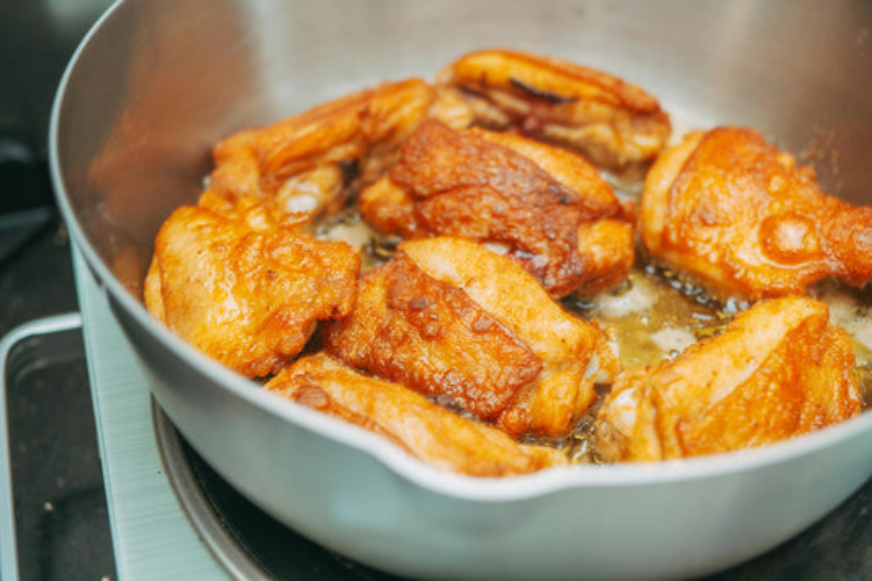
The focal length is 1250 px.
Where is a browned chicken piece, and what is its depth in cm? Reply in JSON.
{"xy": [409, 419], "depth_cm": 36.0}
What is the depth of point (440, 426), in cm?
36.1
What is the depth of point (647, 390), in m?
0.381
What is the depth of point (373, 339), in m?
0.409
